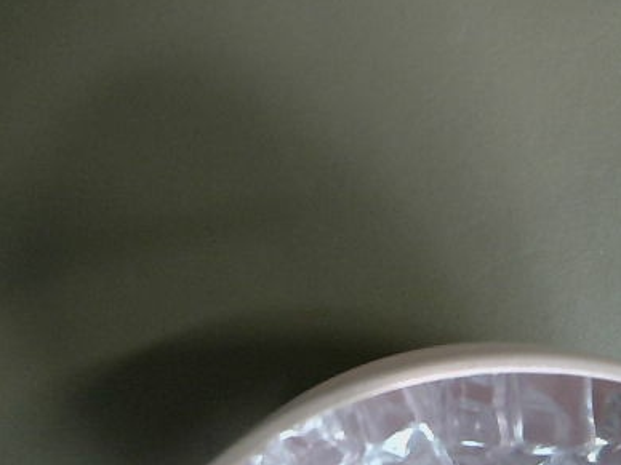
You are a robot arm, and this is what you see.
I want to know how far point (61,151) is from the camera. No need to be exact.
=> ~254 mm
Determine the distance from point (594,51) to point (495,235). No need to be exact.
=> ~68 mm
Estimate how far from the lens point (48,143) is. No need to be exact.
=> ~254 mm
I'm checking: point (248,120) further than 130 mm from the camera? Yes or no?
=> yes
Tell me the distance from the viewpoint to point (495,235). No need to be exact.
=> ~245 mm
